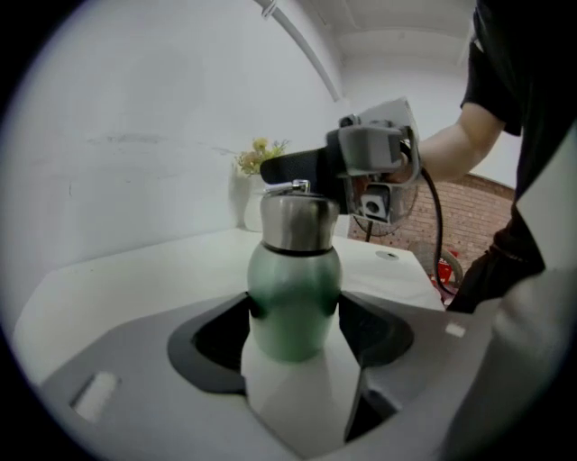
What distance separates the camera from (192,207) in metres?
0.373

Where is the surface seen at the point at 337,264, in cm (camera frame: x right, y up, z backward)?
(3.8, -2.6, -9.9)

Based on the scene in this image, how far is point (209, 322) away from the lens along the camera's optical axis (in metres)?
0.061

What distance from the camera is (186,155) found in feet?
1.035

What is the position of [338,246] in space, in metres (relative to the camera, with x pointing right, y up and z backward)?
(0.142, -0.047, -0.372)

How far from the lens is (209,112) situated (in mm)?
324

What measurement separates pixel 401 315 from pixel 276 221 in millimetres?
96

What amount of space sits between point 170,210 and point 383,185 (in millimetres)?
483

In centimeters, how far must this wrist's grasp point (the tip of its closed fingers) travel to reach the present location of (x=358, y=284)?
14.2

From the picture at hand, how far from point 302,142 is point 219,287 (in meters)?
0.942

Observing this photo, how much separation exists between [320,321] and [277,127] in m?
0.785

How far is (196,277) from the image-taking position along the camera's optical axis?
20.0 centimetres

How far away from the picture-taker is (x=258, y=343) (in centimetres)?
9.7

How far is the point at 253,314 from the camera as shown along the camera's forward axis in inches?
4.09

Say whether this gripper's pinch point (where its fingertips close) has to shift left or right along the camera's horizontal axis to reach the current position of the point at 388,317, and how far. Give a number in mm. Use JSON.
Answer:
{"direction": "right", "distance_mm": 48}

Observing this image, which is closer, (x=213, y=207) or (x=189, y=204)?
(x=189, y=204)

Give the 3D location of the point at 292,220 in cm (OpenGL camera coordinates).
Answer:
(0.3, 0.6, -8.7)

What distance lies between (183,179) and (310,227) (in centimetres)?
42.9

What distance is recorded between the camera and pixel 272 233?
0.310ft

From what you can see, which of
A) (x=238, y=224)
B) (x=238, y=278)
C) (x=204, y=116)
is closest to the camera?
(x=238, y=278)

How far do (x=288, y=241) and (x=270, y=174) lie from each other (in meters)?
0.071

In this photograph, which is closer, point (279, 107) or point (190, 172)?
point (190, 172)

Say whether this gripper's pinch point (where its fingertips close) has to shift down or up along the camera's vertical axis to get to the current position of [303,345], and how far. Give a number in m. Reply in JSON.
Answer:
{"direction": "down", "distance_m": 0.049}

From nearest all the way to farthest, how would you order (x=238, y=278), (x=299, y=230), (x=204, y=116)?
(x=299, y=230), (x=238, y=278), (x=204, y=116)

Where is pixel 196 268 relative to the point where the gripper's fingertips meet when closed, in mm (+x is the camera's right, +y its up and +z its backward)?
(-182, -21, -116)

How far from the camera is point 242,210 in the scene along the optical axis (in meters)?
0.549

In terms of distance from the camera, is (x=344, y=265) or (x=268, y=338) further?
(x=344, y=265)
